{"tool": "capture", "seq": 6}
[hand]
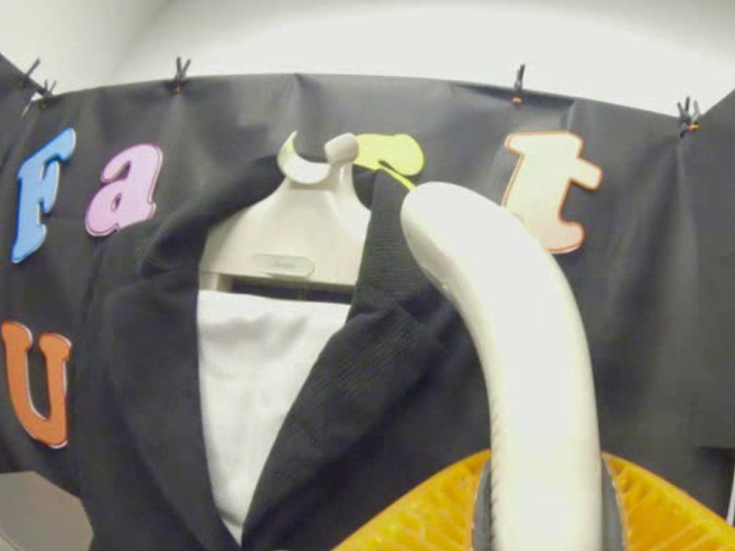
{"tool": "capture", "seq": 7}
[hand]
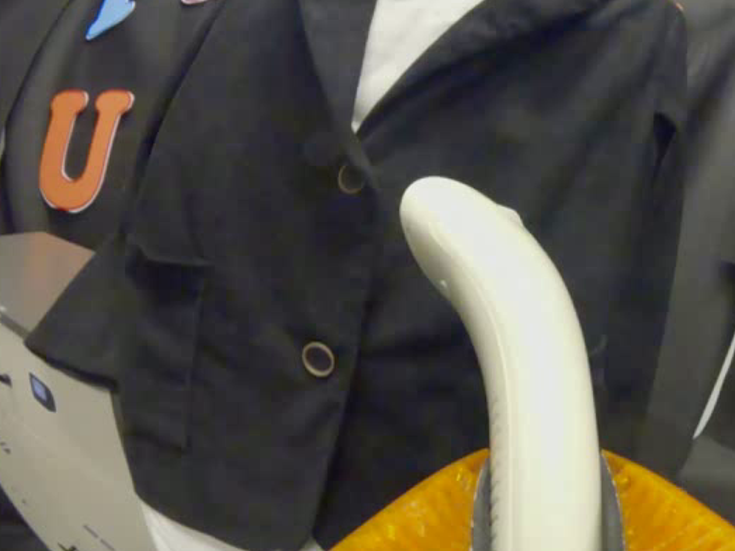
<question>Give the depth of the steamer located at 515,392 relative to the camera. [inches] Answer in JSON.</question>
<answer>{"estimate_in": 4.2}</answer>
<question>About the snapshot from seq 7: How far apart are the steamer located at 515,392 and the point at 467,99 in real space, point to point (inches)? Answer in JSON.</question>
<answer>{"estimate_in": 9.0}</answer>
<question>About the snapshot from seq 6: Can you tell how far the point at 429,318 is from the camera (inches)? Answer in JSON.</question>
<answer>{"estimate_in": 10.2}</answer>
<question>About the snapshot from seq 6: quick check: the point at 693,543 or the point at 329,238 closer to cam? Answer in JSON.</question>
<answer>{"estimate": "point at 693,543"}</answer>
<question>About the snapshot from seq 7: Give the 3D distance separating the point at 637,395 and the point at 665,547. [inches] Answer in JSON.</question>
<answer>{"estimate_in": 13.3}</answer>
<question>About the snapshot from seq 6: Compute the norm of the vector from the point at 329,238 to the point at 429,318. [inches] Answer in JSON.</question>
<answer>{"estimate_in": 4.1}</answer>
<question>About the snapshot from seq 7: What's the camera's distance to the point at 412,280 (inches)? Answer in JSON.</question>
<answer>{"estimate_in": 10.8}</answer>
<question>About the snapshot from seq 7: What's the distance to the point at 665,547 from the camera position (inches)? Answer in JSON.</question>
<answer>{"estimate_in": 2.5}</answer>
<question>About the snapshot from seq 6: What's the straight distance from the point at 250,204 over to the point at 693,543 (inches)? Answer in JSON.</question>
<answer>{"estimate_in": 13.7}</answer>
